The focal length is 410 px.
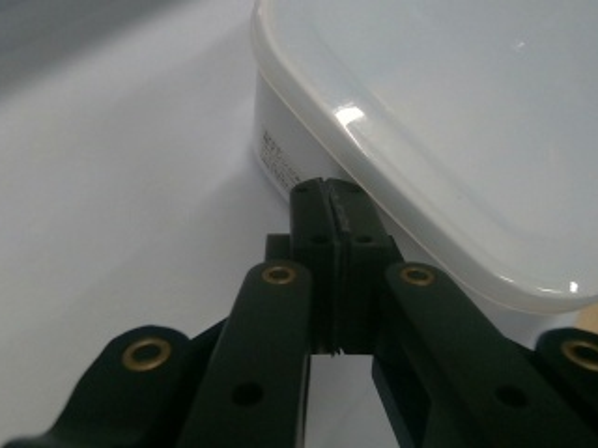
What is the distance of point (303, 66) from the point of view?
10.0cm

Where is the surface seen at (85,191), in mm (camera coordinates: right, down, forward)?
(-74, -11, 138)

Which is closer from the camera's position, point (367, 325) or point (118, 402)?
point (118, 402)

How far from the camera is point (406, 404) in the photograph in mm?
70

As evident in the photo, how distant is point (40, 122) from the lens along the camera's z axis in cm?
14.5

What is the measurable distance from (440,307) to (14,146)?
149mm

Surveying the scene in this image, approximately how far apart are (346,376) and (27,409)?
0.093m

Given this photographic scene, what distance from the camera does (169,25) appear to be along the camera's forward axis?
6.77 inches

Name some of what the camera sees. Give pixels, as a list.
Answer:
- container (479, 120)

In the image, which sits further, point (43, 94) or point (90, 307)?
point (43, 94)

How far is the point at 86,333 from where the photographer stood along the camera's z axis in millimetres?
122

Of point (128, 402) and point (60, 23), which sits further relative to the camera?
point (60, 23)

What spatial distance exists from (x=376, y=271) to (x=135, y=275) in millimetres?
84

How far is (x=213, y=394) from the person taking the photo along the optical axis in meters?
0.051

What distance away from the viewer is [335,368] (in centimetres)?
13.1

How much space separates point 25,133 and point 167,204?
0.188 ft

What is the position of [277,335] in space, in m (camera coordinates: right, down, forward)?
(-0.003, 0.017, 0.062)

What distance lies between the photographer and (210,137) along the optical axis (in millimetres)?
155
